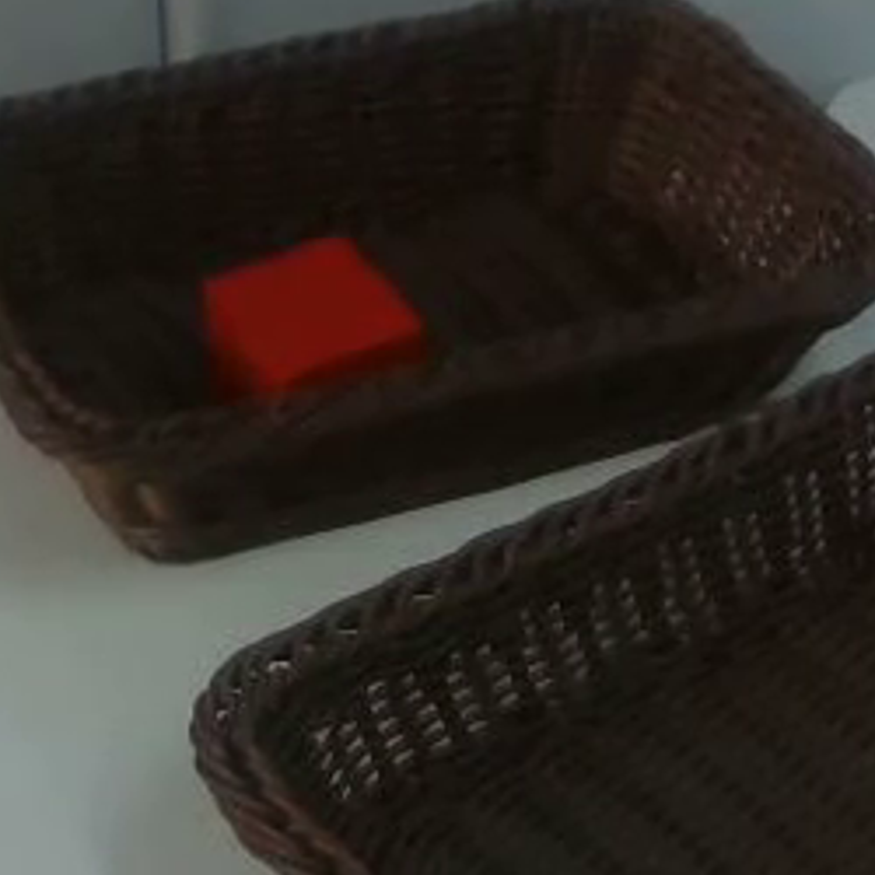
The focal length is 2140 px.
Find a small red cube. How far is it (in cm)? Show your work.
Pixel: (302, 316)
Endpoints: (212, 337), (395, 293)
Apparent size = sqrt((395 - 212)^2 + (337 - 293)^2) = 188 px
Real size ≈ 5.6 cm
Depth = focal length * real size / apparent size = 2140 * 5.6 / 188 = 63.7 cm
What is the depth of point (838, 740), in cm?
57.6
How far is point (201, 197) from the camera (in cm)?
73.3
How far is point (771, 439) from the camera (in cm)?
59.2
